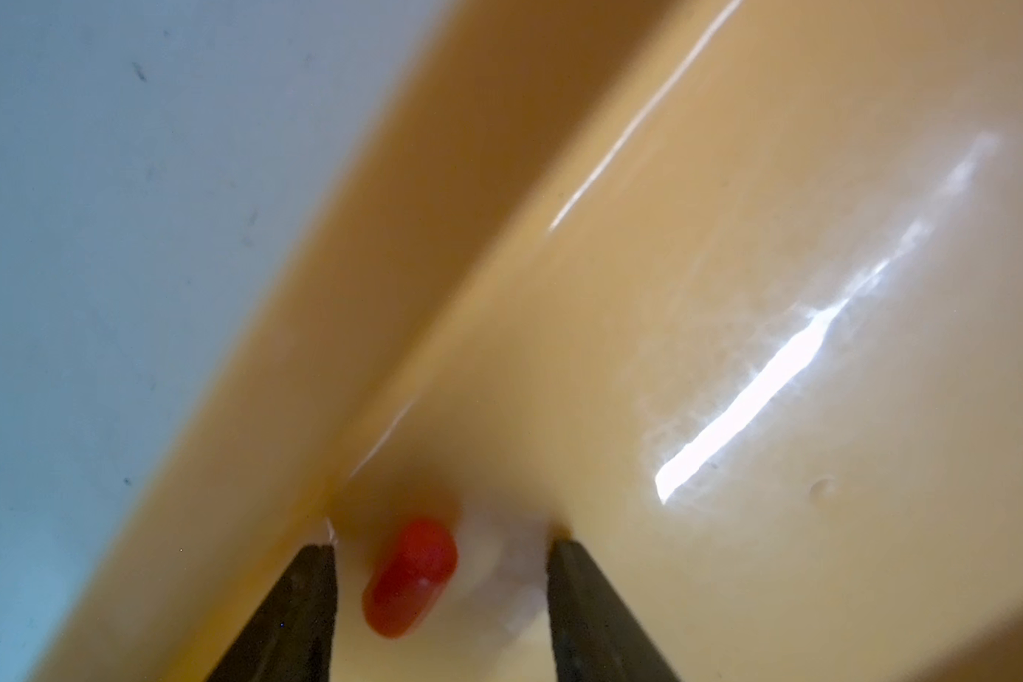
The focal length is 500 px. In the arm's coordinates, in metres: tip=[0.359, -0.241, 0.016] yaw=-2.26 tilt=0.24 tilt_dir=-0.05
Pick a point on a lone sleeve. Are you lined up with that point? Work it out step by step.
Lone sleeve: pixel (410, 588)
Spot straight below the gripper: (444, 566)
Error right in the image: about -0.006 m
Error up in the image: about -0.002 m
Image right, in the arm's axes = (cos(yaw), sin(yaw)) = (cos(-2.26), sin(-2.26)) = (-0.636, -0.772)
Image up, in the arm's axes = (-sin(yaw), cos(yaw)) = (0.772, -0.636)
Move = error right * image right + error up * image up = -0.006 * (-0.636, -0.772) + (-0.002) * (0.772, -0.636) = (0.002, 0.006) m
New position = tip + move = (0.359, -0.241) + (0.002, 0.006) = (0.361, -0.235) m
Length of the move = sqrt(0.002^2 + 0.006^2) = 0.006 m
Lined up (within 0.02 m)? 0.006 < 0.02, so yes
